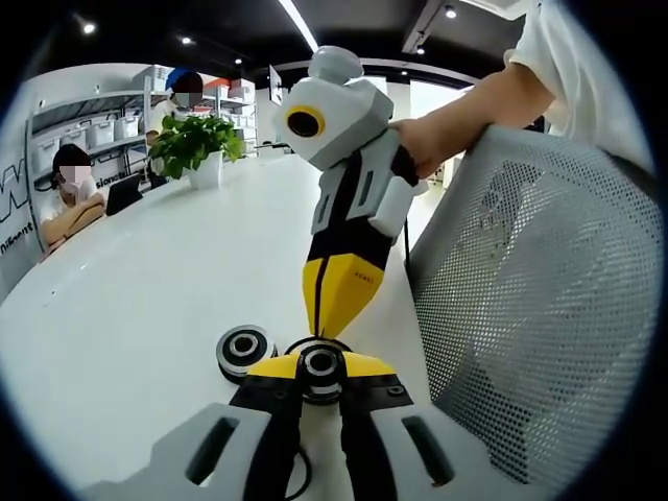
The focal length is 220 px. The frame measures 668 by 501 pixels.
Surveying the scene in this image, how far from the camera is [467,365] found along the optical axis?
0.122 m

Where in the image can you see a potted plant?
[198,146]

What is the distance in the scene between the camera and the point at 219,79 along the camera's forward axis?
302.4cm

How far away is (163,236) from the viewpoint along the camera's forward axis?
337 mm

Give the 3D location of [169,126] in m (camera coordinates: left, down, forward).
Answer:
(0.580, -0.461, 0.551)

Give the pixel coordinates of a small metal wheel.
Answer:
[319,363]

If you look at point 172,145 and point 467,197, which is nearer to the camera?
point 467,197

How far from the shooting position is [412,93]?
4.241 m

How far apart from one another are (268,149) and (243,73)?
366.0 centimetres

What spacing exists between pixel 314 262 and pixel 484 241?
5.73 inches

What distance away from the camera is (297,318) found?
0.179 meters

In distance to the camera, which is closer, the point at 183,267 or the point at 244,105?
the point at 183,267

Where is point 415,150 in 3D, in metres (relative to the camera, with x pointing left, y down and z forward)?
(-0.079, -0.093, 0.175)

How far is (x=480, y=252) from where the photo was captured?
15.8 cm

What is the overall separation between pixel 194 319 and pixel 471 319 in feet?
0.778

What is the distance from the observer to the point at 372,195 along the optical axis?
121 millimetres

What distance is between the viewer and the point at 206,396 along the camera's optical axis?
0.109 meters

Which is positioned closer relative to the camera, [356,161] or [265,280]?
[356,161]

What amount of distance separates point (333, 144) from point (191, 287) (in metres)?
0.206

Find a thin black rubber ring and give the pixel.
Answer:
(300, 346)
